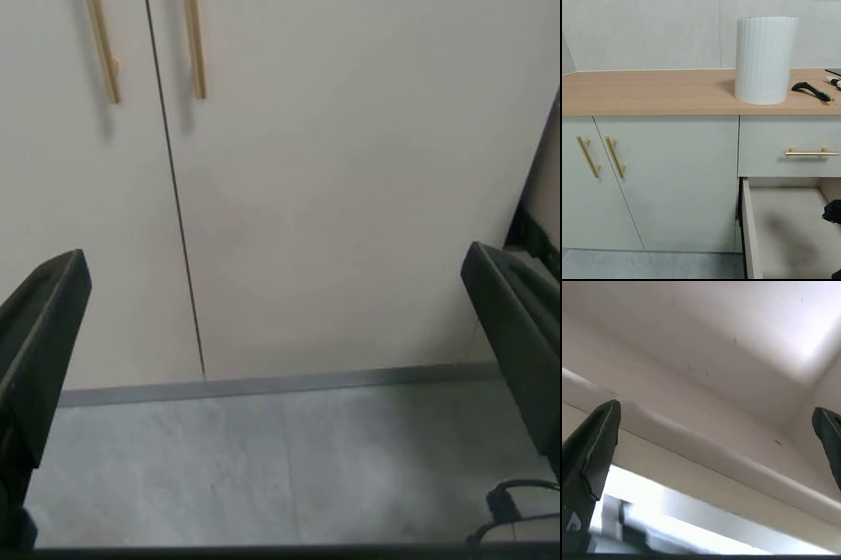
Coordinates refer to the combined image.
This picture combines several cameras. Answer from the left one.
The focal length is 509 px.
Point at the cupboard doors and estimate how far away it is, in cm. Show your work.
Location: (336, 185)
Edges: (179, 189), (520, 189)
Apparent size = 520 − 179 = 341 px
Physical size ≈ 38.8 cm
Distance = focal length × physical size / apparent size = 509 × 38.8 / 341 = 57.9 cm
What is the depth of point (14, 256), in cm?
58.9
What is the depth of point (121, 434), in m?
0.81
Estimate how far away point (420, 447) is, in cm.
78.4
